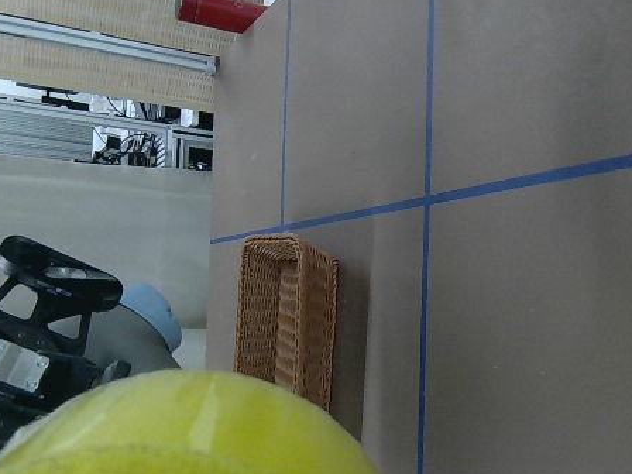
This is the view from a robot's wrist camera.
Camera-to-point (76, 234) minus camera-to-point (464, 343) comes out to 122 cm.
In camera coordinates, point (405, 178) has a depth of 74 cm.
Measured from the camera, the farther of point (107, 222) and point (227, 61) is point (107, 222).
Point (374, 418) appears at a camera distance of 76 cm.
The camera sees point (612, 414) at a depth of 47 cm.
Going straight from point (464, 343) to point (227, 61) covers 94 cm.
